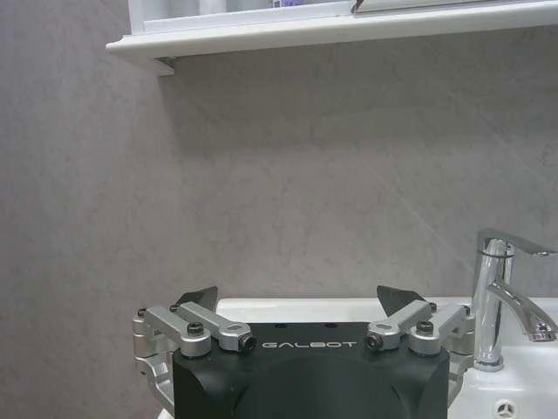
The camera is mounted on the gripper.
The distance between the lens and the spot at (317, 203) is 539 millimetres.
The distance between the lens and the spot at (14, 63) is 560 millimetres.
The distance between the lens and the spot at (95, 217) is 590 millimetres.
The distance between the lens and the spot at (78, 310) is 628 millimetres.
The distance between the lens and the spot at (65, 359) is 652 millimetres.
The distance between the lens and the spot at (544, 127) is 482 millimetres.
